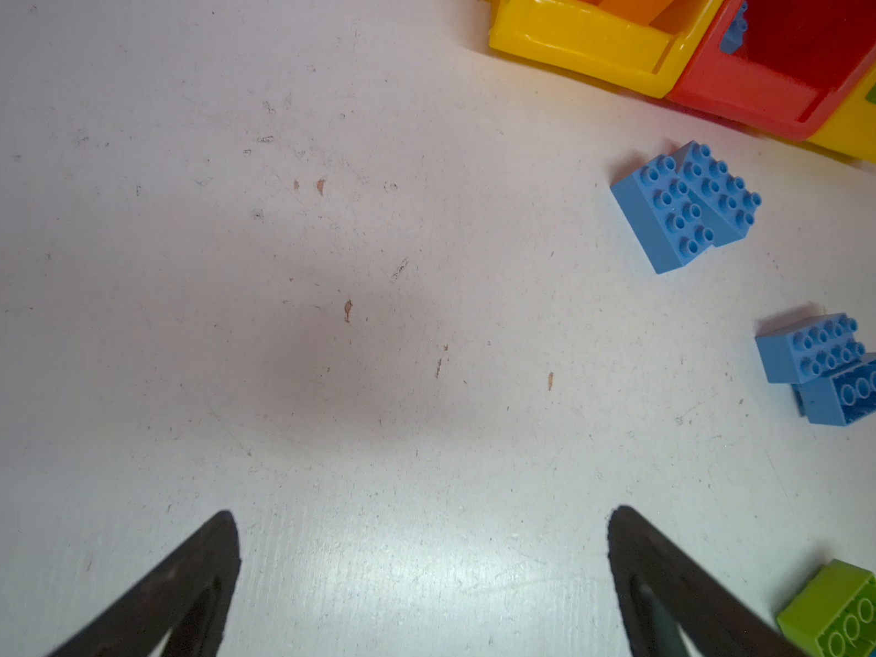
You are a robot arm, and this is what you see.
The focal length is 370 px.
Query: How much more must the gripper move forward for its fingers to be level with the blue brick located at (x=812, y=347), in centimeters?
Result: Still 14.7 centimeters.
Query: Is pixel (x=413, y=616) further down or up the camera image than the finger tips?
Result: Pixel (x=413, y=616) is further down in the camera image.
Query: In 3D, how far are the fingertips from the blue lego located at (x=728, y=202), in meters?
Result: I estimate 0.277 meters.
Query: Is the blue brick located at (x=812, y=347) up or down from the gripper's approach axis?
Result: Shift down.
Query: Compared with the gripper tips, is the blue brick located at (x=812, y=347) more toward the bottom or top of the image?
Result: The blue brick located at (x=812, y=347) is nearer the top of the image than the gripper tips.
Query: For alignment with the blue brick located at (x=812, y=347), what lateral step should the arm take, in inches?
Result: About 10.2 inches to the right, I think.
